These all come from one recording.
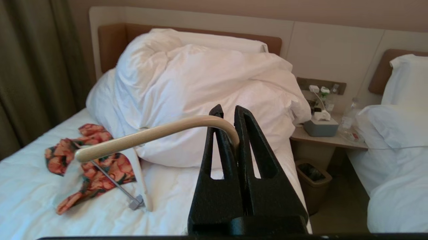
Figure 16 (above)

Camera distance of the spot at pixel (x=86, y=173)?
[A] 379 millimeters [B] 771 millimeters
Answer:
[B] 771 millimeters
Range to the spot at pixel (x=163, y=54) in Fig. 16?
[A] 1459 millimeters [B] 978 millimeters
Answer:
[B] 978 millimeters
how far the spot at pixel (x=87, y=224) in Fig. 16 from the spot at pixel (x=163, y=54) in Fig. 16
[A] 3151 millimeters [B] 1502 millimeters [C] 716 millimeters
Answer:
[C] 716 millimeters
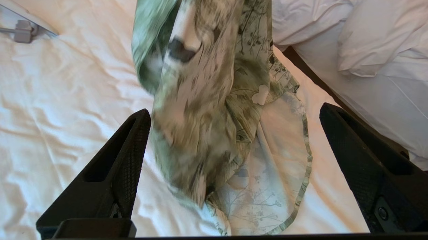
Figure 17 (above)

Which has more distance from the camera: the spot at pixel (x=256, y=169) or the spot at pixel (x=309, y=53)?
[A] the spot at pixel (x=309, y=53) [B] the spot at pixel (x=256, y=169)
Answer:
[A] the spot at pixel (x=309, y=53)
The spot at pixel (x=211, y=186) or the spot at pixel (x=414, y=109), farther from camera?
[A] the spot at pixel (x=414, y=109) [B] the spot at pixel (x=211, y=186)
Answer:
[A] the spot at pixel (x=414, y=109)
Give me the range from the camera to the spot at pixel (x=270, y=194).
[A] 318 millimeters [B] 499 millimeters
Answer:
[A] 318 millimeters
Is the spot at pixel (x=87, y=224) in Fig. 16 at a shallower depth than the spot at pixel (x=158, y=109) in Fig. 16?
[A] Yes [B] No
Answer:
[A] Yes
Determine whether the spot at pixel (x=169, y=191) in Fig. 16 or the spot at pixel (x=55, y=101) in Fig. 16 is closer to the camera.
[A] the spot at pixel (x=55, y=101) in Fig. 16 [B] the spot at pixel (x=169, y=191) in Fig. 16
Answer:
[B] the spot at pixel (x=169, y=191) in Fig. 16
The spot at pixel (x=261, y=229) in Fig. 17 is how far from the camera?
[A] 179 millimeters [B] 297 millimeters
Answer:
[B] 297 millimeters
